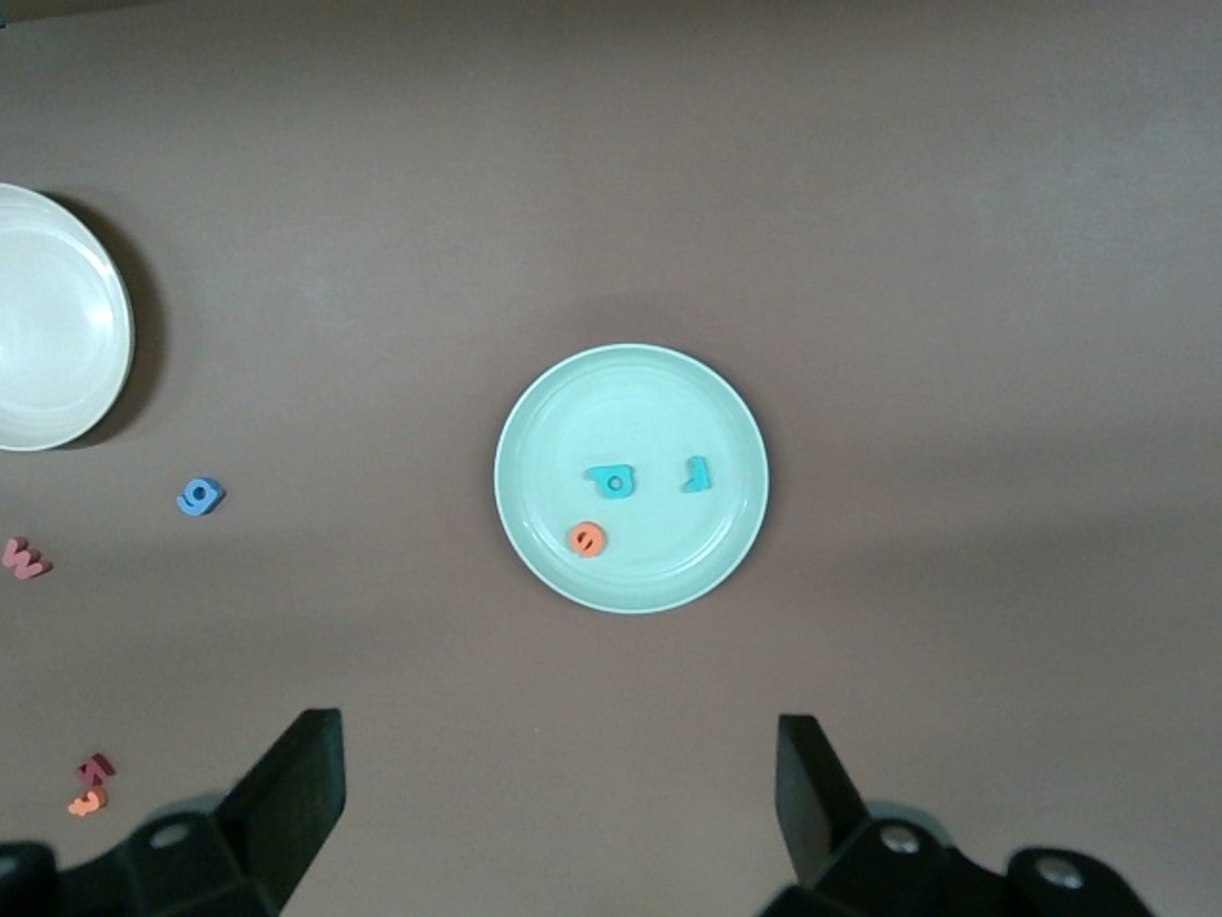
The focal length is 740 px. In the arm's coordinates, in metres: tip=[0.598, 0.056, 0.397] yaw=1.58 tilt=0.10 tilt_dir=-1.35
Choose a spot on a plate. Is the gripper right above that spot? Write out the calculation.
Plate: pixel (631, 476)
Where the gripper would land: (646, 468)
Offset right in the picture: about -0.011 m
Offset up in the picture: about -0.006 m
Picture right, in the arm's axes = (cos(yaw), sin(yaw)) = (cos(1.58), sin(1.58)) = (-0.009, 1.000)
Picture up, in the arm's axes = (-sin(yaw), cos(yaw)) = (-1.000, -0.009)
Move = offset right * picture right + offset up * picture up = -0.011 * (-0.009, 1.000) + (-0.006) * (-1.000, -0.009) = (0.006, -0.011) m
Target = tip + move = (0.598, 0.056) + (0.006, -0.011) = (0.604, 0.045) m
Length of the move = sqrt(0.006^2 + (-0.011)^2) = 0.013 m
Lined up (within 0.02 m)? 0.013 < 0.02, so yes
